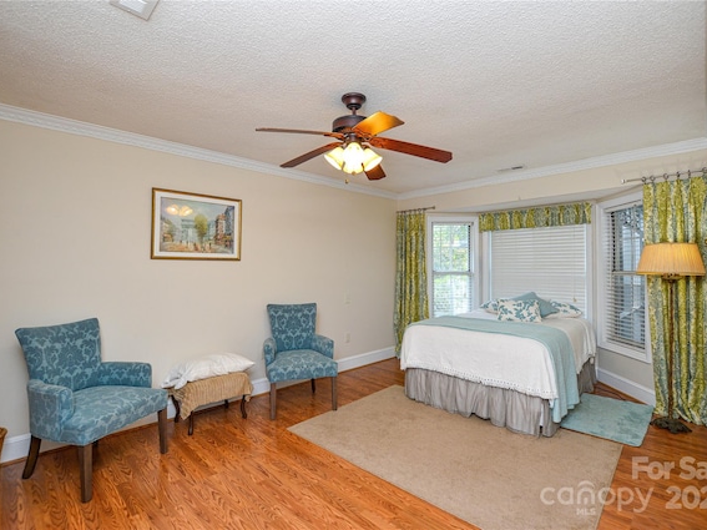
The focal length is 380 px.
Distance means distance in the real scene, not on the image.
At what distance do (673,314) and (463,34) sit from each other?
3087 millimetres

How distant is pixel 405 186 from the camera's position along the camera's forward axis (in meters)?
5.24

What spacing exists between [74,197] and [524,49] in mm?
3339

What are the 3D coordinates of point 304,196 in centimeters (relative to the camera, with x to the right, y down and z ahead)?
(-59, -83, 457)

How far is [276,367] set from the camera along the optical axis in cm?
351

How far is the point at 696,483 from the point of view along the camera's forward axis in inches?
91.3

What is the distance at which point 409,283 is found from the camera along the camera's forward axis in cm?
555

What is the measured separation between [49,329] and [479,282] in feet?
16.2

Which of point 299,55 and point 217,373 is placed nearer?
point 299,55

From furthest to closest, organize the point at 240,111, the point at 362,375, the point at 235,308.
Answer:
the point at 362,375 → the point at 235,308 → the point at 240,111

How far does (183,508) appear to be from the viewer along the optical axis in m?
2.20

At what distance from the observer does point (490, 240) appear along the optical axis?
547 centimetres

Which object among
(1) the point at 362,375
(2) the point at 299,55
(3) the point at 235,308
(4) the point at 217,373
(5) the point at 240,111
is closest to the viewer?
(2) the point at 299,55

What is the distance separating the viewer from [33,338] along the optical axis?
8.43 feet

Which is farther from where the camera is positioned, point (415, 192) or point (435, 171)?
point (415, 192)

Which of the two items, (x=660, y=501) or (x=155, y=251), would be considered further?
(x=155, y=251)

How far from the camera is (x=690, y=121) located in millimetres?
2844

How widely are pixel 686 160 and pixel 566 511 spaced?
125 inches

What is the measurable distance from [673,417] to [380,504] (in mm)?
2756

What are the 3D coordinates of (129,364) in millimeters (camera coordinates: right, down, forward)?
(-1733, 771, 2939)

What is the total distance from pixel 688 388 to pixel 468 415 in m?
1.88

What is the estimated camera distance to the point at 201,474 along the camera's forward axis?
2550 mm

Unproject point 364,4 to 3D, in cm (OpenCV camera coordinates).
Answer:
(5, -114, 165)
